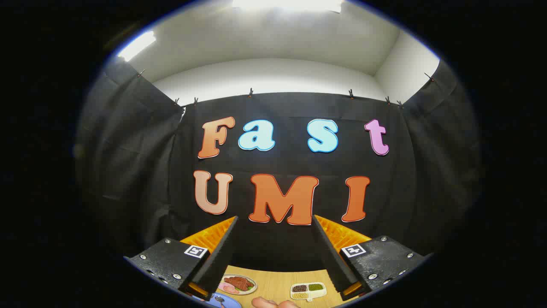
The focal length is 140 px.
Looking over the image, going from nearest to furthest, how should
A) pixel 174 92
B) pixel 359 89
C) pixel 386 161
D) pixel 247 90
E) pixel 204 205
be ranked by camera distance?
pixel 386 161
pixel 204 205
pixel 247 90
pixel 359 89
pixel 174 92

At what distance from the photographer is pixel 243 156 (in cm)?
78.4

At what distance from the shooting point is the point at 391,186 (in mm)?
587

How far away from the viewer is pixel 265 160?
2.480 ft

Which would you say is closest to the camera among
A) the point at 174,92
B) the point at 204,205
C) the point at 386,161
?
the point at 386,161

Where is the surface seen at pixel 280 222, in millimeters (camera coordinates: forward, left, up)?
(659, -14, -368)

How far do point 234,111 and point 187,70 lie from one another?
1583mm

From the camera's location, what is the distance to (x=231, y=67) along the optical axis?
1.254 meters

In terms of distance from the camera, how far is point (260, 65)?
123.6cm

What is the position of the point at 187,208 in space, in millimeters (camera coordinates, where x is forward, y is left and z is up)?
(773, 627, -390)

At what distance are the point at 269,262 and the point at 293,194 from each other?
0.521 metres

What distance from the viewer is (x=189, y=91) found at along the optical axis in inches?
47.42

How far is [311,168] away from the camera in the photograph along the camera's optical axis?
0.701 meters

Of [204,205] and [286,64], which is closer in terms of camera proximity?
[204,205]

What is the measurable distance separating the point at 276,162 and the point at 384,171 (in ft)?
2.033

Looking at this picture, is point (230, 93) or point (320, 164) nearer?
point (320, 164)

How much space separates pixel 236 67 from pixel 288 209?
172.3 centimetres

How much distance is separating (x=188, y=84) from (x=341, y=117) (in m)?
1.779

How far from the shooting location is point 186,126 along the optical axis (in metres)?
0.941

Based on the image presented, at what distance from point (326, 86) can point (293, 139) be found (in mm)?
875

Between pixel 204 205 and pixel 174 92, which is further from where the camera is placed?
pixel 174 92

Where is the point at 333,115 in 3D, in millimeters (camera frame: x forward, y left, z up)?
(752, -337, 297)

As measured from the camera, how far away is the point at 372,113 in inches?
27.98
